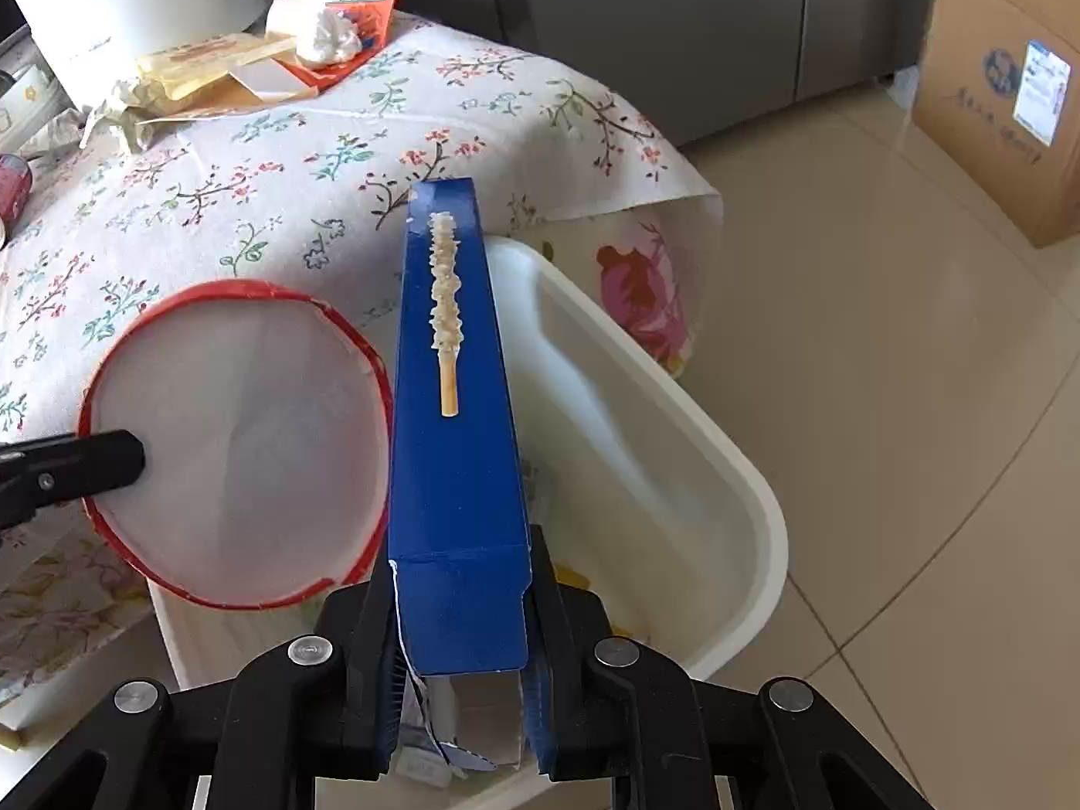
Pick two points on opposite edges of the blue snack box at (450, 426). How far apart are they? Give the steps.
True size ≈ 1.8 cm
Edge pixels: (393, 431), (513, 422)
Size in pixels = √((513 - 393)² + (431 - 422)²) = 120 px
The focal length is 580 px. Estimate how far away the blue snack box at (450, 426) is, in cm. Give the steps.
Distance from the camera = focal length × true size / size in pixels = 580 × 1.8 / 120 = 8.7 cm
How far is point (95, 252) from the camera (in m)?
0.28
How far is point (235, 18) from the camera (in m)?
0.41
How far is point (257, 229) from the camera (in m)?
0.24
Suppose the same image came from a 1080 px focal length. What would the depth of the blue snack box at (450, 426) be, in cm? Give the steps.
Distance from the camera = focal length × true size / size in pixels = 1080 × 1.8 / 120 = 16.2 cm
